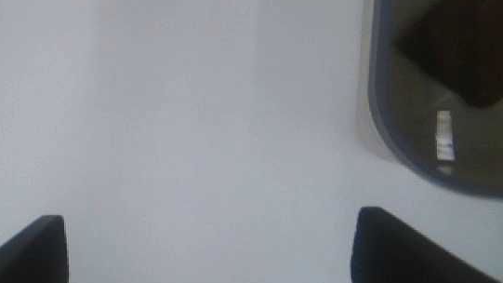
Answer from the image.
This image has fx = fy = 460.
Q1. How far is the dark brown folded towel at <456, 47> beyond where the jaws currently end, along the gripper axis in inches? Round it. Write numbers in words.
A1. eleven inches

Q2. How far must the arm move sideways so the gripper is aligned with the dark brown folded towel at <456, 47> in inches? Round it. Write numbers in words.
A2. right: eight inches

